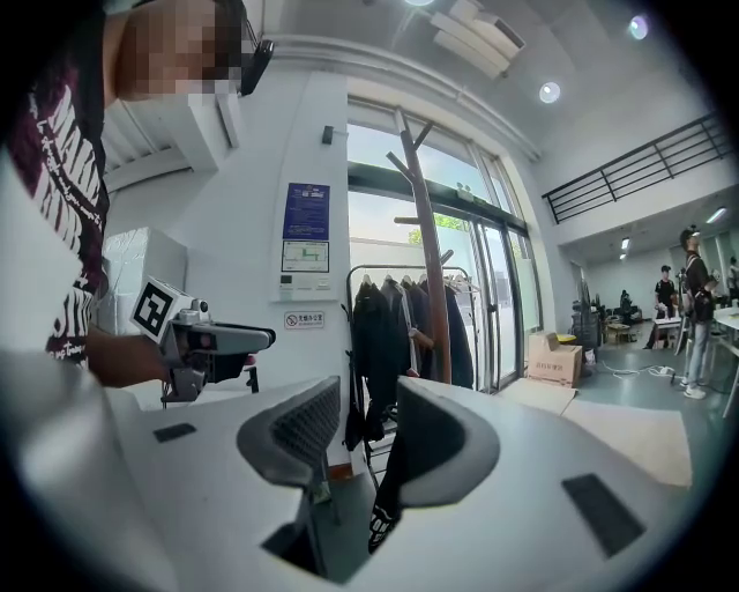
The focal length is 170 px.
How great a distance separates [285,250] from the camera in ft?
3.298

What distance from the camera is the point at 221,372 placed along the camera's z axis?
208 mm

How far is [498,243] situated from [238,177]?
322.1 centimetres

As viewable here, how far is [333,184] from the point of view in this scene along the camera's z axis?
1.162m

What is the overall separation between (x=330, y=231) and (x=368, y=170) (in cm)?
100.5

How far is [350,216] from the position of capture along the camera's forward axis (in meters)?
1.561

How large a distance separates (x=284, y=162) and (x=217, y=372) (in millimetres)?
1485

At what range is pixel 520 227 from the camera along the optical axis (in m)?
2.516

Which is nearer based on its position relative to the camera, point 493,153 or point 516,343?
point 516,343

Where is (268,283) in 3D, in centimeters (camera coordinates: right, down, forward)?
(-61.2, -6.2, 96.4)

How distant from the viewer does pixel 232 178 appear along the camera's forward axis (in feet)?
3.115

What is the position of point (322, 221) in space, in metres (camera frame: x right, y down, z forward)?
(-0.317, -0.488, 1.100)

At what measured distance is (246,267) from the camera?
0.936 m

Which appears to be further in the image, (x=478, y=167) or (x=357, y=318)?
(x=478, y=167)

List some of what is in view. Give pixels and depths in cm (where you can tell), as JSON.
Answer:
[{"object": "pole", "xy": [430, 266], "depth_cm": 34.8}, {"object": "cardboard box", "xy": [555, 359]}, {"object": "coats", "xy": [374, 330], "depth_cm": 92.7}]

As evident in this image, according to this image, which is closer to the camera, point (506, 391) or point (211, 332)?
point (211, 332)

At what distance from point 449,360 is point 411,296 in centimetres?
72.8

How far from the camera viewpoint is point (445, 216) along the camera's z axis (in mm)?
1944
